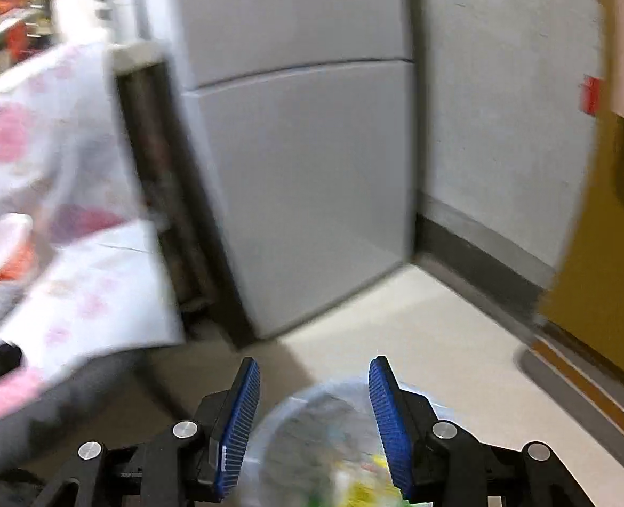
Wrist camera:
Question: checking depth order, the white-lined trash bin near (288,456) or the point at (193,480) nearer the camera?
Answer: point at (193,480)

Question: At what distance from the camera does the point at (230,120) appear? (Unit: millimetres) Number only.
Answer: 518

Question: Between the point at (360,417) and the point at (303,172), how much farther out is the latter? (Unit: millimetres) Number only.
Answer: 238

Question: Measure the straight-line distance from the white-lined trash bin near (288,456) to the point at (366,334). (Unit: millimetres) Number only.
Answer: 470

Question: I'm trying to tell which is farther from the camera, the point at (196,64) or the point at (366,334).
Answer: point at (366,334)

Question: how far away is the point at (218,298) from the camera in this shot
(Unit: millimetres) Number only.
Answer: 850

